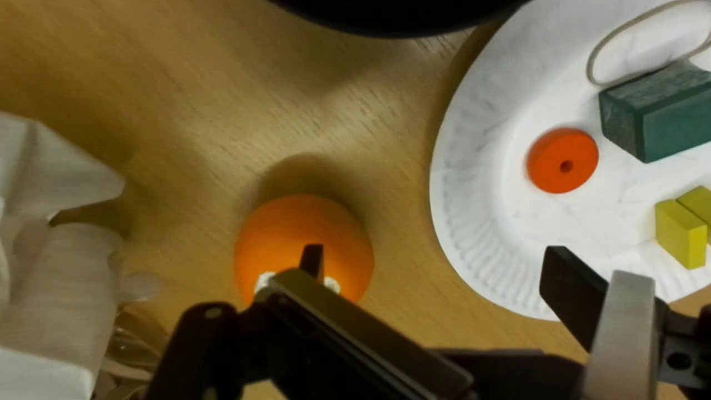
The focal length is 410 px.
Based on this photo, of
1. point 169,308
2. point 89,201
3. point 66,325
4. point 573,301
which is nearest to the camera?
point 573,301

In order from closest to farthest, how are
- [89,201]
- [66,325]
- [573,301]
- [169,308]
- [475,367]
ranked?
[475,367] → [573,301] → [66,325] → [89,201] → [169,308]

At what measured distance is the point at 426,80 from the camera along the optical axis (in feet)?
0.676

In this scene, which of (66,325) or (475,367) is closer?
(475,367)

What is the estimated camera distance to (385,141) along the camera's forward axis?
22.3cm

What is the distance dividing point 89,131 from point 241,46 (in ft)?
0.317

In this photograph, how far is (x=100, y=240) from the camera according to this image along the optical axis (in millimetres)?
214

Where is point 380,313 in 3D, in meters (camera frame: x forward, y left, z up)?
(0.290, -0.016, -0.079)

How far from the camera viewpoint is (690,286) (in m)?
0.279

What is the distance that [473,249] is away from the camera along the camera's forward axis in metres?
0.245

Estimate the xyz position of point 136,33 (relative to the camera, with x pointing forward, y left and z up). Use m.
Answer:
(0.192, 0.104, 0.080)

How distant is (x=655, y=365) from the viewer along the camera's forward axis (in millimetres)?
83

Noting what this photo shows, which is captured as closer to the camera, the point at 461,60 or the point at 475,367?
the point at 475,367

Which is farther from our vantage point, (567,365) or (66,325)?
(66,325)

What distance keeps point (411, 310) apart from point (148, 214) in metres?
0.183

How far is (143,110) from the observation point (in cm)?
21.1

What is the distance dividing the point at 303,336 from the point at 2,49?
0.212 meters

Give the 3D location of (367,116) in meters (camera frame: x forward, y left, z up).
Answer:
(0.216, -0.005, 0.045)

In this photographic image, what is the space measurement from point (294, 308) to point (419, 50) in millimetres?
145

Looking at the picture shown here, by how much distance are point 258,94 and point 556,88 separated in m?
0.152

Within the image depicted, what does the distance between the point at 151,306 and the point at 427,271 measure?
0.628 ft

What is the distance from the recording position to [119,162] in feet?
0.742

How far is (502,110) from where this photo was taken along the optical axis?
207mm
